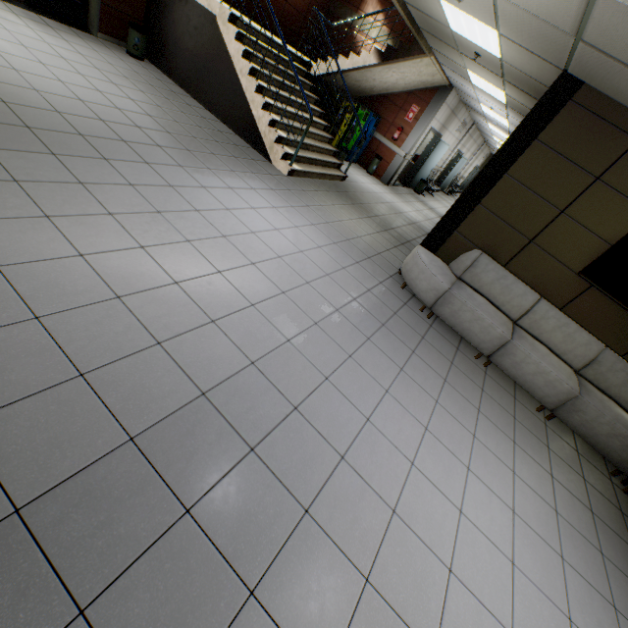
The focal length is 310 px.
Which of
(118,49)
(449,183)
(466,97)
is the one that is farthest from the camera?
(449,183)

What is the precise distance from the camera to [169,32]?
6953 mm

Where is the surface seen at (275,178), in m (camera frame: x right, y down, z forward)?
(-0.74, -2.59, 5.98)

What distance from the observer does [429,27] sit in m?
5.78

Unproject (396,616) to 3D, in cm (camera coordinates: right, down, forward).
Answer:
(47, 172, 178)

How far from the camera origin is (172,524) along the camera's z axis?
1.57 meters

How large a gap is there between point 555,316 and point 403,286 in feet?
7.21

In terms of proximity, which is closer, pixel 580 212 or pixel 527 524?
pixel 527 524

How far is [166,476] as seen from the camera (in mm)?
1706

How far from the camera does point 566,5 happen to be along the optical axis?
2.76 meters

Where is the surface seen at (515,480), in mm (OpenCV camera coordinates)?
(2028, 1673, 3158)

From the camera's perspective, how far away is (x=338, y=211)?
644 centimetres

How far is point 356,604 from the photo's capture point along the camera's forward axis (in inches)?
67.8

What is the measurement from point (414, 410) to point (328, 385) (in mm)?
1002

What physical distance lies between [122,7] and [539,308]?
32.8 ft

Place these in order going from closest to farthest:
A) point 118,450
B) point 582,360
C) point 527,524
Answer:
1. point 118,450
2. point 527,524
3. point 582,360

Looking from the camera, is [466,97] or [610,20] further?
[466,97]

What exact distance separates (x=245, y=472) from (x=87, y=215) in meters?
2.61

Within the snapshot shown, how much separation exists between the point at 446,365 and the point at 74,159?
4.91m

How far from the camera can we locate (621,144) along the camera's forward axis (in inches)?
152

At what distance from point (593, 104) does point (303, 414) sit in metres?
5.10

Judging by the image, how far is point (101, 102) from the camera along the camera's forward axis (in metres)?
4.57

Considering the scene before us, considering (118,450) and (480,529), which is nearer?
(118,450)
